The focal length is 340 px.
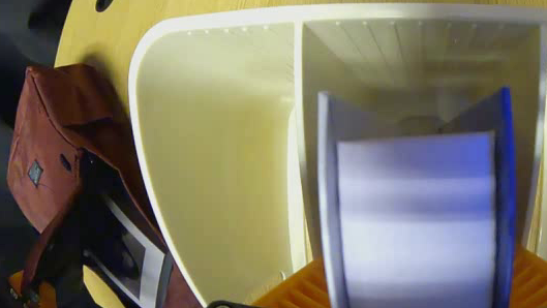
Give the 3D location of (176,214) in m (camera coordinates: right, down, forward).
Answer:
(-0.056, 0.038, 0.176)

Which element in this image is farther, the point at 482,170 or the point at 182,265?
the point at 182,265

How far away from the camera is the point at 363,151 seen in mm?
70

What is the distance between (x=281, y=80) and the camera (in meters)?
0.198

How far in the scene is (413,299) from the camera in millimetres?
68

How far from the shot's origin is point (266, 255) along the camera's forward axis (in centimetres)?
27.0

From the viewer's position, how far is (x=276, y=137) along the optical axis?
27.4 centimetres

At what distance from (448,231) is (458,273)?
0.013 meters

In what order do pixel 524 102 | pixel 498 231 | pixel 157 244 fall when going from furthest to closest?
1. pixel 157 244
2. pixel 524 102
3. pixel 498 231

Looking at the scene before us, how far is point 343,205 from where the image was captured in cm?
7.3

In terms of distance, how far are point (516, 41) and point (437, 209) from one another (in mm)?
74

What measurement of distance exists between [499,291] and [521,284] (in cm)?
3.5

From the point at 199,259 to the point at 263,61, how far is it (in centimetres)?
13.4

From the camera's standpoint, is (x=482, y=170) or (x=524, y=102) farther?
(x=524, y=102)

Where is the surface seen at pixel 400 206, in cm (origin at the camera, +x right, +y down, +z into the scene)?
(2.6, 1.3, 6.7)

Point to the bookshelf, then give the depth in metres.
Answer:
(214, 149), 0.207 metres

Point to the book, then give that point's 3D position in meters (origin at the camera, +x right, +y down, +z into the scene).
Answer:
(420,273), at (0.030, 0.032, 0.066)

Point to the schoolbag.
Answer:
(59,149)

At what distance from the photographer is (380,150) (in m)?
0.069

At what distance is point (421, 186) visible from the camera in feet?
0.214
